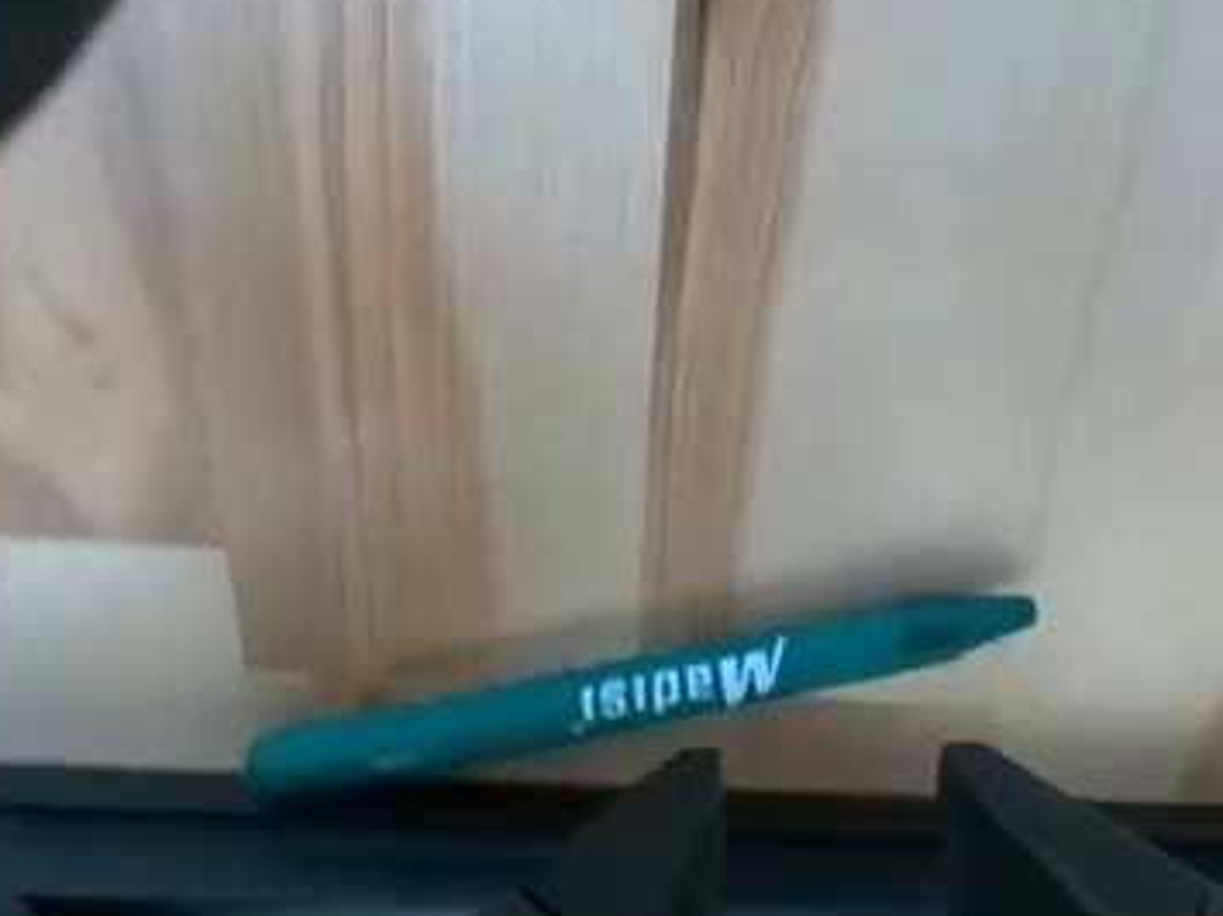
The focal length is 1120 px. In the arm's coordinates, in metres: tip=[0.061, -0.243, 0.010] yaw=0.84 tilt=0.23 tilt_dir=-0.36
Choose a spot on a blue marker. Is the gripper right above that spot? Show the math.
Blue marker: pixel (539, 714)
Spot straight below the gripper: (814, 703)
Offset right in the picture ≈ -0.030 m
Offset up in the picture ≈ 0.000 m
Picture right, in the arm's axes = (cos(yaw), sin(yaw)) = (cos(0.84), sin(0.84)) = (0.667, 0.745)
Picture up, in the arm's axes = (-sin(yaw), cos(yaw)) = (-0.745, 0.667)
Move = offset right × picture right + offset up × picture up = -0.030 × (0.667, 0.745) + 0.000 × (-0.745, 0.667) = (-0.020, -0.022) m
Goal = tip + move = (0.061, -0.243) + (-0.020, -0.022) = (0.041, -0.265) m
Length of the move = √((-0.020)² + (-0.022)²) = 0.030 m
Lined up (within 0.02 m)? 0.030 ≥ 0.02, so no
